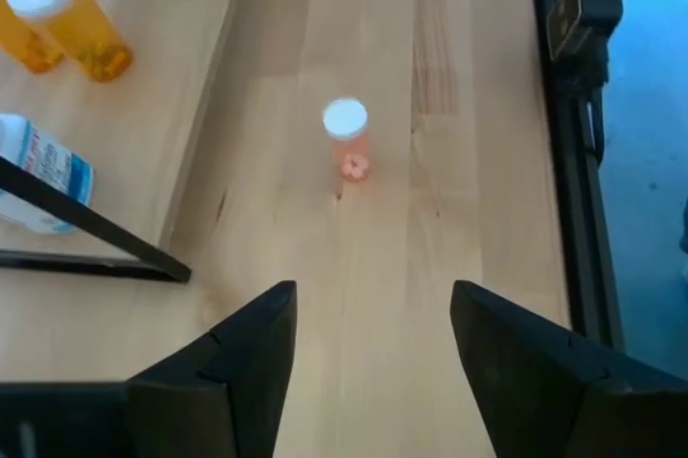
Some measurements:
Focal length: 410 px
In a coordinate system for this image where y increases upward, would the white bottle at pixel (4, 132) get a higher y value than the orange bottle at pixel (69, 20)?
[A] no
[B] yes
A

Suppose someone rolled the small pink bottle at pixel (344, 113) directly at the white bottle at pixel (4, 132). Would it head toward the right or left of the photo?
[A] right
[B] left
B

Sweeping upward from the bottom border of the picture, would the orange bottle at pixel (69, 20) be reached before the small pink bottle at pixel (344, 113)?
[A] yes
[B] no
B

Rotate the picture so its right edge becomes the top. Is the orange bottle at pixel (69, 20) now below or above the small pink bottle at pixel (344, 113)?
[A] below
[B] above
A

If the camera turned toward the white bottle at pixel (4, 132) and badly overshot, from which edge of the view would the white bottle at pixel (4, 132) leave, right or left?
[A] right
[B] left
A

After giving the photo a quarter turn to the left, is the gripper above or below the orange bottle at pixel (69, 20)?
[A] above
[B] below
A

